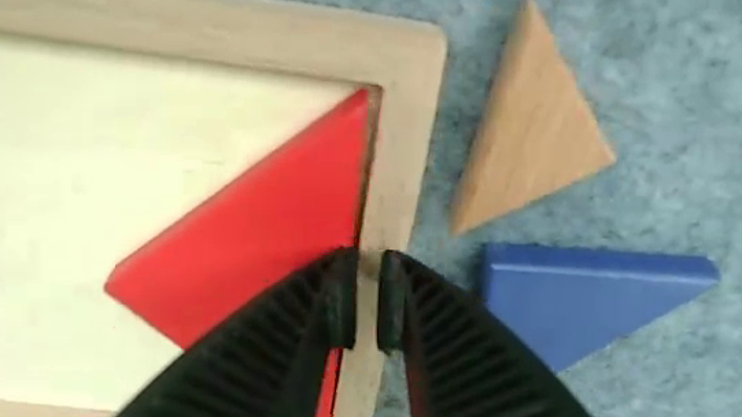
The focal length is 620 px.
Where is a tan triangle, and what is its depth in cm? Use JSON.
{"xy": [527, 126], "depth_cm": 10.7}
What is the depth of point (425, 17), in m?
0.11
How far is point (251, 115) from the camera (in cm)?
11.1
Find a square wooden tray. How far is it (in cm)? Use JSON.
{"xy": [188, 13], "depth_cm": 9.6}
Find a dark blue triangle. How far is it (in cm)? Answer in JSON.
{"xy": [583, 294], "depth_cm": 12.5}
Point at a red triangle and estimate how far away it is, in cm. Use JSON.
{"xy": [261, 221], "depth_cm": 11.7}
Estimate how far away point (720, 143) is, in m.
0.12
